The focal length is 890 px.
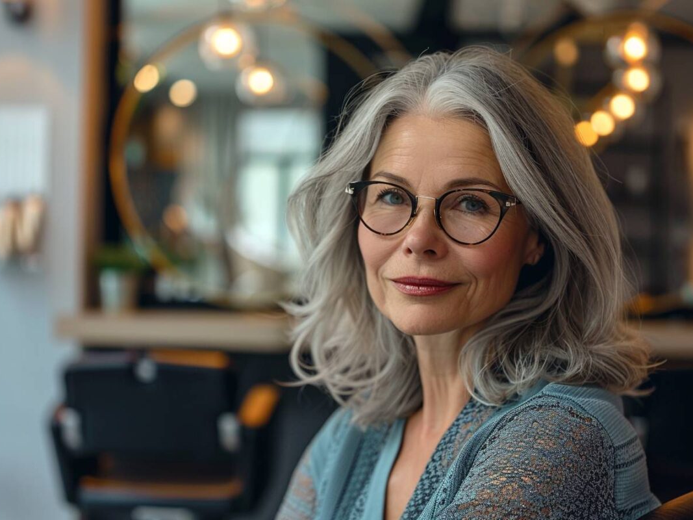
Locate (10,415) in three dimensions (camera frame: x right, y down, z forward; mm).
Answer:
(-1385, 639, 3700)

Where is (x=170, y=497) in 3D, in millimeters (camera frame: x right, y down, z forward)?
(-545, 735, 2770)

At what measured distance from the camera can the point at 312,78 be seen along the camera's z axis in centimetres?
394

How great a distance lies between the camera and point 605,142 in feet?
12.5

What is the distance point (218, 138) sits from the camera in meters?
4.00

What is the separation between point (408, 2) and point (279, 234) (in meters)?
1.17

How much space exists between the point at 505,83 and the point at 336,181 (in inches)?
12.5

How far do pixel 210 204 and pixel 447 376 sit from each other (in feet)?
9.05

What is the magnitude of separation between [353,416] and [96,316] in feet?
7.62

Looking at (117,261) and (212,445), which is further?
(117,261)

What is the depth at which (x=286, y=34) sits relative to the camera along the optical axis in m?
3.96

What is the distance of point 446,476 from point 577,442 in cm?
19

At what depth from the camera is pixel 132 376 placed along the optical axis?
2644mm

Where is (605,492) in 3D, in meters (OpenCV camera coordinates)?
(0.30, 0.27, 1.04)

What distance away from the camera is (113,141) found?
4.01 m

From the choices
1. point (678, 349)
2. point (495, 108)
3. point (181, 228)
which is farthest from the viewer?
point (181, 228)

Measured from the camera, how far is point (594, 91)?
3.80m

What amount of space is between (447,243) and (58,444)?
1.97 metres

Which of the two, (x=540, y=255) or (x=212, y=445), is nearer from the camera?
(x=540, y=255)

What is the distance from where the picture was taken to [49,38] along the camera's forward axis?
3.75 m

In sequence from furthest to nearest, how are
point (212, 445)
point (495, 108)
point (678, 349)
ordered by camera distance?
1. point (678, 349)
2. point (212, 445)
3. point (495, 108)

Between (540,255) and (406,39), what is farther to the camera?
(406,39)

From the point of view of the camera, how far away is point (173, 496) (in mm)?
2770
